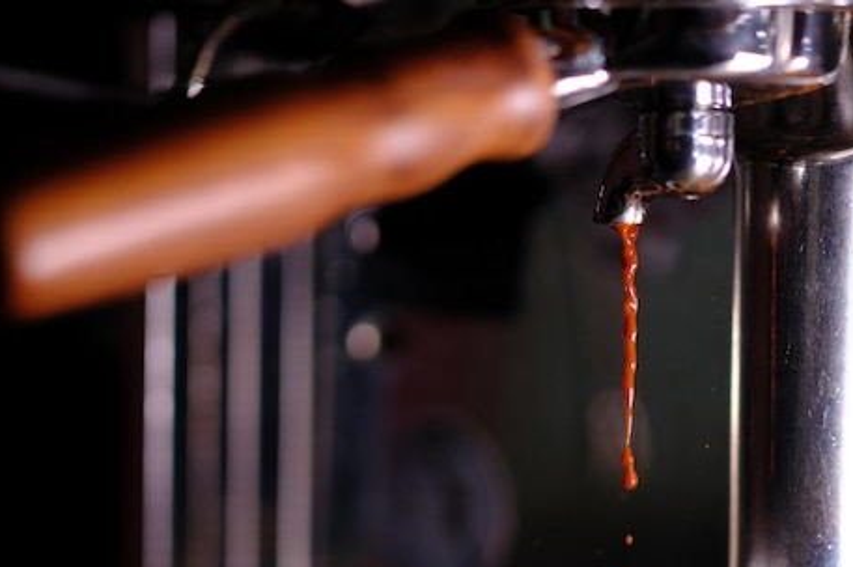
Between the coffee stream at 629,375 and the wooden portafilter handle at 277,166, the one more in the foreground is the wooden portafilter handle.
The spot at pixel 784,489 is at a depth of 58.5 cm.
From the coffee stream at 629,375 to the wooden portafilter handle at 277,166 it is 12.3 cm.
The depth at the spot at pixel 51,474 is 79.0 cm.
The range from the camera to the spot at pixel 486,176 is 76.0 cm.
Looking through the camera, the spot at pixel 142,49 is about 82.0 cm away.
